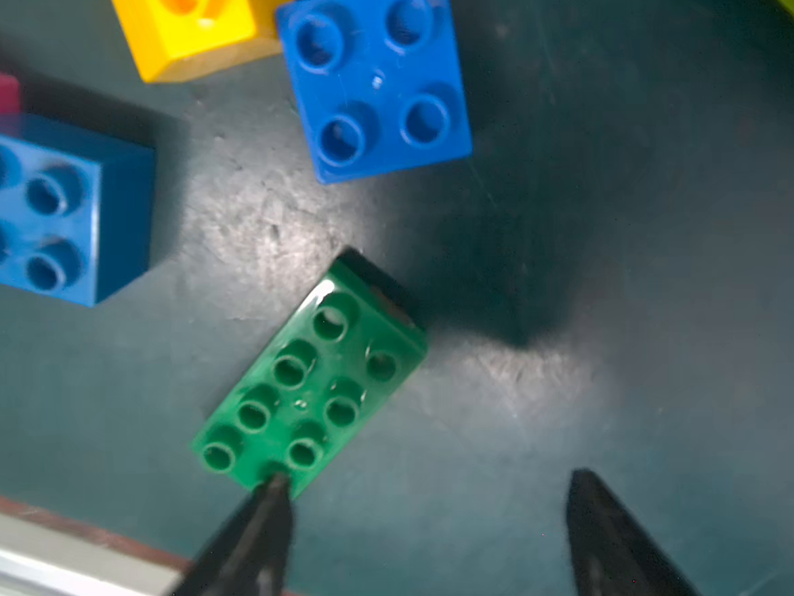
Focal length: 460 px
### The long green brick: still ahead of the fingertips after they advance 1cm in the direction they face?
Yes.

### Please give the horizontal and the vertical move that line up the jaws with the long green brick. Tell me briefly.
To face the long green brick head-on, the hand should translate 3cm left and 1cm up.

